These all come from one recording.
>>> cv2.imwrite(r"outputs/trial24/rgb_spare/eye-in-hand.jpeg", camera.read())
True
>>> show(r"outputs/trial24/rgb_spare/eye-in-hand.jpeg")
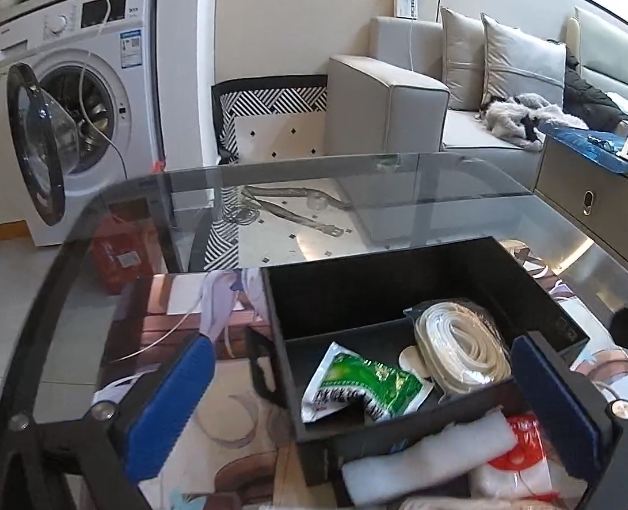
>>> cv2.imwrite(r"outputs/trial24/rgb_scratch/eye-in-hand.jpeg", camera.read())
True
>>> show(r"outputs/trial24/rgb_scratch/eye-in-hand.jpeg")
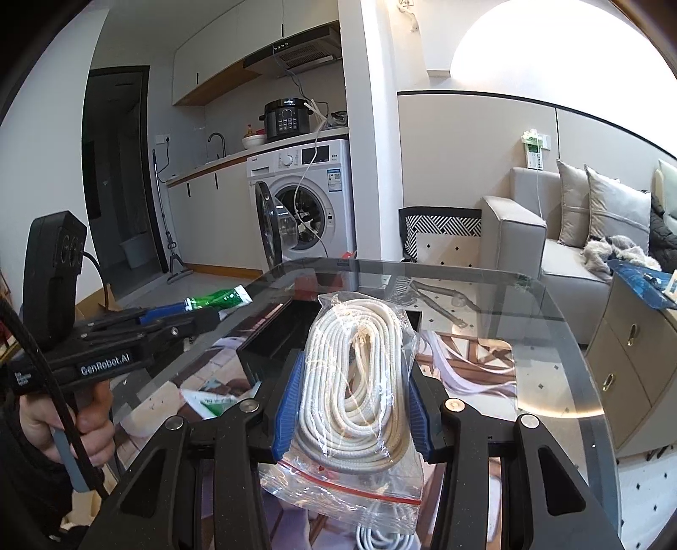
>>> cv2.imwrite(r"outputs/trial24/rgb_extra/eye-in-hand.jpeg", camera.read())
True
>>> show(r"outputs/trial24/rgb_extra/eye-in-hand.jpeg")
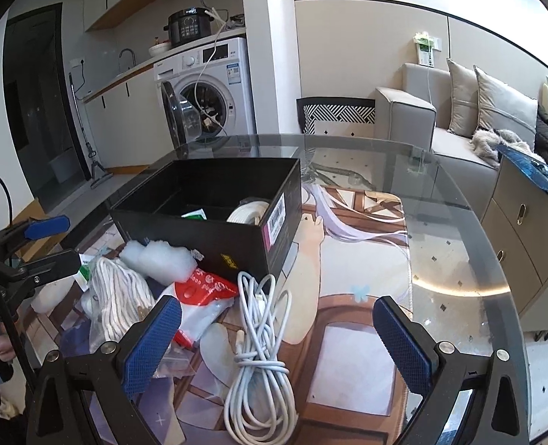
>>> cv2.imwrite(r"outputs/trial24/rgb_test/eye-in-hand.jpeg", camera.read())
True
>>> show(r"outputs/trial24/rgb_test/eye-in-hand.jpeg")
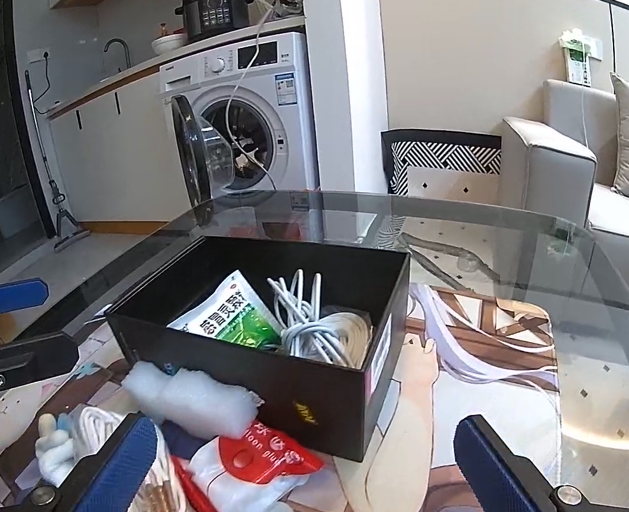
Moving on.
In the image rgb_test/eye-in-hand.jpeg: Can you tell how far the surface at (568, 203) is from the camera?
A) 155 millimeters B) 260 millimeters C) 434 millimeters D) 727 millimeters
D

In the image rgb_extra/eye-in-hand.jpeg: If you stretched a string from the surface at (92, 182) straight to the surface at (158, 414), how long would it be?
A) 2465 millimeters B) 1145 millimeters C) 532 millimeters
A

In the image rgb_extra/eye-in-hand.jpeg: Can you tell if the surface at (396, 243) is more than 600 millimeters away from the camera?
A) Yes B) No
B

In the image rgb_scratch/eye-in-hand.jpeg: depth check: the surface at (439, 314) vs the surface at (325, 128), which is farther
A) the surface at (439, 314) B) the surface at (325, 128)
B

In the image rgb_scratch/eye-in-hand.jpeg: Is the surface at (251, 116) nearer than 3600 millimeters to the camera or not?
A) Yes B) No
A

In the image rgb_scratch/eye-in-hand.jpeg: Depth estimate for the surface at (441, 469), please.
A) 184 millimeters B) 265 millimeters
A

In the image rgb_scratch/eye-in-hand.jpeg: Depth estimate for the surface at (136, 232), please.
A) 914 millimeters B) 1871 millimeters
B

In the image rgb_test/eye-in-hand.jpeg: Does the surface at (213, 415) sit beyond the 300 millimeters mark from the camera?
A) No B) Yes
A

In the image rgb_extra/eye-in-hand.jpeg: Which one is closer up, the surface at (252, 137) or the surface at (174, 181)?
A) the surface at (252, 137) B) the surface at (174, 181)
B

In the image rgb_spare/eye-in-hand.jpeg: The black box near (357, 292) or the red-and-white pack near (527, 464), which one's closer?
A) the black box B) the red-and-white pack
B

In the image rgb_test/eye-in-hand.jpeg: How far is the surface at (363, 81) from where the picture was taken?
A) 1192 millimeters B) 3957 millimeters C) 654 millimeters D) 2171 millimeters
A

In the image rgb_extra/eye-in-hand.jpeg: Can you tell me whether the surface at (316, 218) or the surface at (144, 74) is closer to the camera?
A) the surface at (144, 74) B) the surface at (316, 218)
B

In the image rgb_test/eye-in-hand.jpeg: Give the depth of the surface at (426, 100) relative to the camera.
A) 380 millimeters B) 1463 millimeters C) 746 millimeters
B

